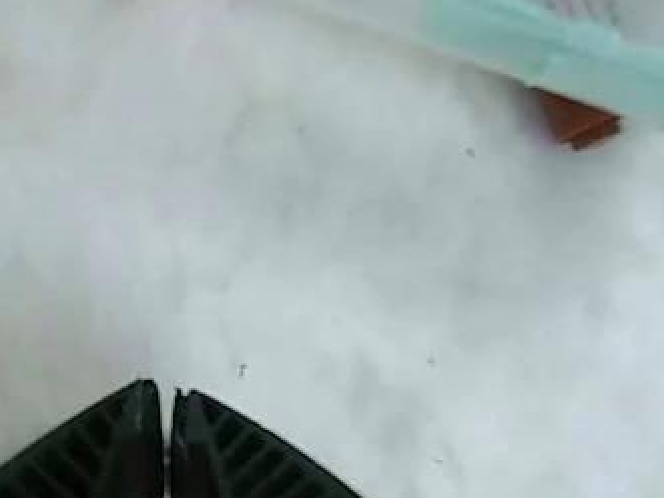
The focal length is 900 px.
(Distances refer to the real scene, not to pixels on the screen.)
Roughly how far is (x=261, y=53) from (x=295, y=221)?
3.4cm

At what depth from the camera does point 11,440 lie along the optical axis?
0.15m

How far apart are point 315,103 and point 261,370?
55 millimetres

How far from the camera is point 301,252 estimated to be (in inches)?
7.09

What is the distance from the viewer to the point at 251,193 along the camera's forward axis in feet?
0.58

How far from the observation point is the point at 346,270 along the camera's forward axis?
184 mm

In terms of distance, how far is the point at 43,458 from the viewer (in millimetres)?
114

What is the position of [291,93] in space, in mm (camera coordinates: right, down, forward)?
(-8, -31, 184)

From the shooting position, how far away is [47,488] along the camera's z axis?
110 mm

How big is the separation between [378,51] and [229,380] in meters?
0.07

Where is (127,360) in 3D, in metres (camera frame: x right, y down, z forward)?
(-0.037, 0.020, 0.161)

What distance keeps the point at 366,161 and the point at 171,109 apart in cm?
4.1

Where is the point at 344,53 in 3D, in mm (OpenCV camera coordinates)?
(2, -40, 189)

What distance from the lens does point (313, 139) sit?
0.18m

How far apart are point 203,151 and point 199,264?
0.02 metres

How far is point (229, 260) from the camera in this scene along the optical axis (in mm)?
172

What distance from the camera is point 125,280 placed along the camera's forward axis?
0.16m

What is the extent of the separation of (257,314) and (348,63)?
55 mm
